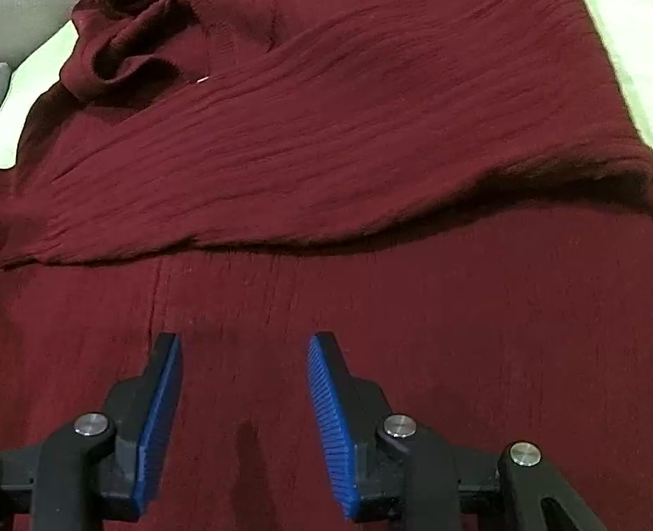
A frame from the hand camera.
Looking at pixel 478,229 and pixel 417,465, the camera sits closer to pixel 417,465.
Of pixel 160,426 and pixel 450,305, nearest the camera position is pixel 160,426.
The distance between the lens and pixel 548,200 is 14.5 cm.
The image puts pixel 498,354 at a depth of 13.3 cm.
